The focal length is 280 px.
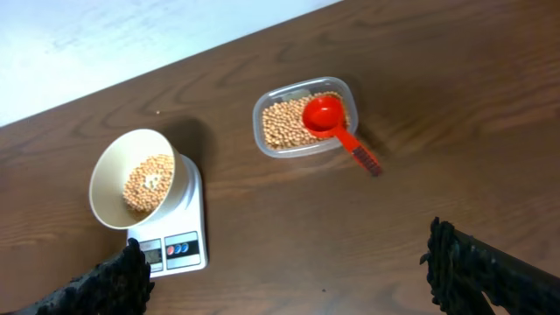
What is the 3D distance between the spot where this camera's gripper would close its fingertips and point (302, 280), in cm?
37.2

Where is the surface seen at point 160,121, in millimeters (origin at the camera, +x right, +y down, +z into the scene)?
(-255, -76, 619)

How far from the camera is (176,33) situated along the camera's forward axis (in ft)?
1.950

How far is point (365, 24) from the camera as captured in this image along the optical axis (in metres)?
0.554

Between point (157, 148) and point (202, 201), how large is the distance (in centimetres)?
12.7

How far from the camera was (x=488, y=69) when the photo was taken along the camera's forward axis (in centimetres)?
45.8

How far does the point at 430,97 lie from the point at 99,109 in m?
0.722

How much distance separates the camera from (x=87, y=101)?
0.710m

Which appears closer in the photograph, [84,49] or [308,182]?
[308,182]

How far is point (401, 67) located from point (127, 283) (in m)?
0.530

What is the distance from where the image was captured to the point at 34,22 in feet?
1.716

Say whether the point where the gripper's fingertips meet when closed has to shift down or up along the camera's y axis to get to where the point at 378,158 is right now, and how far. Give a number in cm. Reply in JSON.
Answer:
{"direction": "up", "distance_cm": 3.0}

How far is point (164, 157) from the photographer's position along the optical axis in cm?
52.7

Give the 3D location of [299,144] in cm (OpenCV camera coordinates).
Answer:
(3.5, -1.8, 45.1)

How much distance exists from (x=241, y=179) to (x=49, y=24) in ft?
1.529

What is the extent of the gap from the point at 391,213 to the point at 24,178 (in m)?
0.833

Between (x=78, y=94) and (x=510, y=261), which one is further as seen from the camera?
(x=78, y=94)

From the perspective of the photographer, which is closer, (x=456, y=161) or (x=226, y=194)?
(x=456, y=161)

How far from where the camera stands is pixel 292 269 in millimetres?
440

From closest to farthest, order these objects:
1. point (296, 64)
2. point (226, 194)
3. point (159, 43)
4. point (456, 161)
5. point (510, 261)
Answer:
1. point (510, 261)
2. point (456, 161)
3. point (226, 194)
4. point (296, 64)
5. point (159, 43)

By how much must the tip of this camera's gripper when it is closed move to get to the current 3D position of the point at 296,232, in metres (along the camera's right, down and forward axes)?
(0.031, 0.088, 0.363)

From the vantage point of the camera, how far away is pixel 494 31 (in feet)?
1.564

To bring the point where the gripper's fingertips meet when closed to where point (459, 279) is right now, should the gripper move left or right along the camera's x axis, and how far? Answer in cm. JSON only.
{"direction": "right", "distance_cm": 4.7}

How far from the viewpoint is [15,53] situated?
577 mm

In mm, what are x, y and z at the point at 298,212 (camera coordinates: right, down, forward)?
(35, 92, 467)

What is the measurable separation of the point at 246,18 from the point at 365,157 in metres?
0.398

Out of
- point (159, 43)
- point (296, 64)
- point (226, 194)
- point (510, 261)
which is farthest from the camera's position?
point (159, 43)
